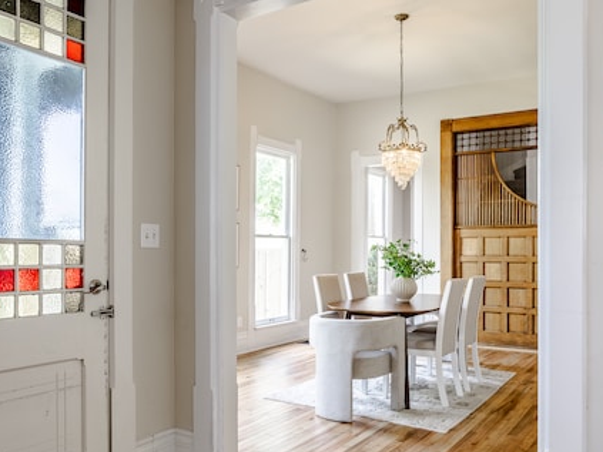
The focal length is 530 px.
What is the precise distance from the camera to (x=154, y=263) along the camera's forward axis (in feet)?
8.84

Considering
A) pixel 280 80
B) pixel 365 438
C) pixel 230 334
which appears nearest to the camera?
pixel 230 334

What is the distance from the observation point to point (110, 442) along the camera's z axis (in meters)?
2.42

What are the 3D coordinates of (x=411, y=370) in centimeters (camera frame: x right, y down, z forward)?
(92, 120, 441)

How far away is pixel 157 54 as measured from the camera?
2753 mm

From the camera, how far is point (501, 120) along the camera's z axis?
246 inches

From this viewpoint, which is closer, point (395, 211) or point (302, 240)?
point (302, 240)

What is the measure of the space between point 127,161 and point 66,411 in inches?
45.2

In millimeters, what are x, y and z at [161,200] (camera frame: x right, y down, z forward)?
(-716, -129, 2755)

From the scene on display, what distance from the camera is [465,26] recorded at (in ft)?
15.6

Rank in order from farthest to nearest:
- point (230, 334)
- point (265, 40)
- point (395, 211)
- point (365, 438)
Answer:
point (395, 211), point (265, 40), point (365, 438), point (230, 334)

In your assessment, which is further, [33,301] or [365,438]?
[365,438]

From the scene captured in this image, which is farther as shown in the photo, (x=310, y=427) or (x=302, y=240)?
(x=302, y=240)

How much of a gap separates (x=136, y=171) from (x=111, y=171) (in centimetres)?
15

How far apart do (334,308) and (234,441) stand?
1.69 meters

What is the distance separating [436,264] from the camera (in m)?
6.56

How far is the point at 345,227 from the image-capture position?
24.1ft

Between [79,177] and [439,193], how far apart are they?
16.5 feet

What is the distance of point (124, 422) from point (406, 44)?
13.9ft

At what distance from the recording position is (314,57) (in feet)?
18.5

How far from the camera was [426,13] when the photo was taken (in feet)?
14.7

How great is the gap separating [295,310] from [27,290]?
15.3ft

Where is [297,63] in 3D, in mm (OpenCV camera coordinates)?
(-45, -1739, 5818)
